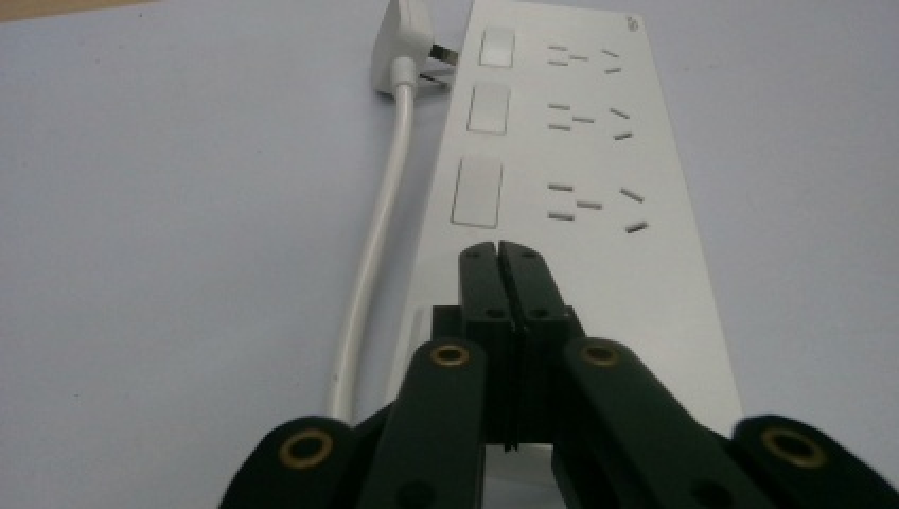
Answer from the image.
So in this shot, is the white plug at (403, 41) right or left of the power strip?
left
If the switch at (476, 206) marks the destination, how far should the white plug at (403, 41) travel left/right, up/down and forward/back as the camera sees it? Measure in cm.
right by 2.7 cm, down by 7.4 cm, back by 4.9 cm
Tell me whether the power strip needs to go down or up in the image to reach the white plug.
up
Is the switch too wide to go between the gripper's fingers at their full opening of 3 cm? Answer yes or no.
no
